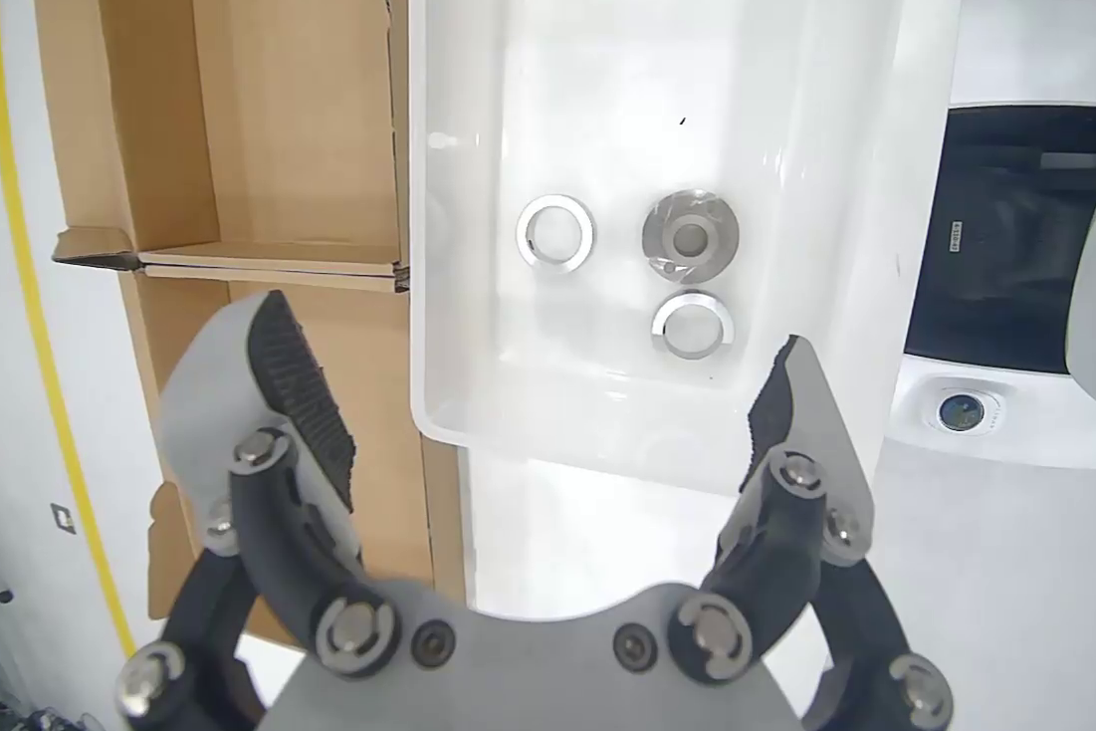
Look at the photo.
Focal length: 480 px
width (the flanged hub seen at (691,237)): 2.2 in
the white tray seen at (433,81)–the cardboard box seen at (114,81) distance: 9.9 in
